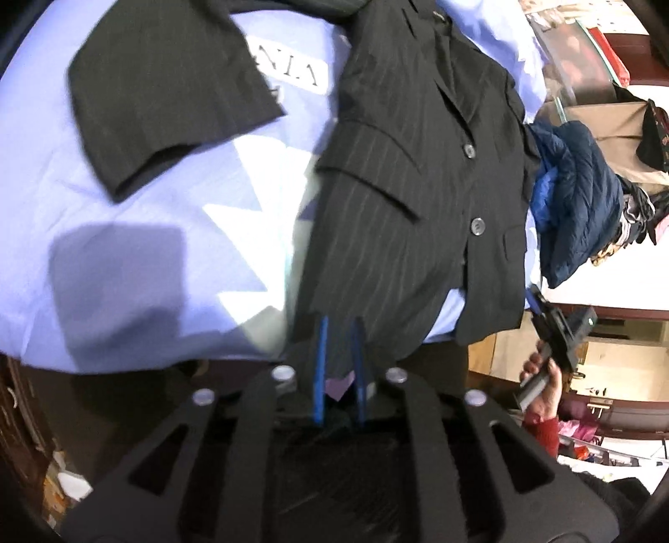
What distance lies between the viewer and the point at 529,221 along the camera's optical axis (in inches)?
18.21

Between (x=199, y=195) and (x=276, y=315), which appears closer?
(x=199, y=195)

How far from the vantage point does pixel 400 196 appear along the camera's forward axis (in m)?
0.172

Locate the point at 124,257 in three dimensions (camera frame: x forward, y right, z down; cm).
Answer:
(10.3, -11.4, -0.4)

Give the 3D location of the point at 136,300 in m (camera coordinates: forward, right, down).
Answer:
(0.106, -0.107, 0.019)

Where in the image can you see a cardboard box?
(598, 125)

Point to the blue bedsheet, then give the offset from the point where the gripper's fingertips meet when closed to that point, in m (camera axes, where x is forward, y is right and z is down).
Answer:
(126, 234), offset (-0.027, -0.113, -0.052)

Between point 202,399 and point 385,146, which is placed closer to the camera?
point 202,399

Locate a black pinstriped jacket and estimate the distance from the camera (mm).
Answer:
(418,167), 187 mm

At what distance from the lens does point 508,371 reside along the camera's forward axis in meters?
2.195

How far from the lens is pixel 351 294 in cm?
16.3

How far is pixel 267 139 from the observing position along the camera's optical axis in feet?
0.505

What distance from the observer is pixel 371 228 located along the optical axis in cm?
16.5

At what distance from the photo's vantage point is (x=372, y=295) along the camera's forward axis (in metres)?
0.171

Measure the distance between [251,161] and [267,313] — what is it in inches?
3.77

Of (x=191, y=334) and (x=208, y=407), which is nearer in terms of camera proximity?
(x=208, y=407)

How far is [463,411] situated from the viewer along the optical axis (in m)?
0.061

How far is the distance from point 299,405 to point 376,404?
2.4 cm

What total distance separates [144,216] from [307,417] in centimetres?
12.8

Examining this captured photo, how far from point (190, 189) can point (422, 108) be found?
0.220m
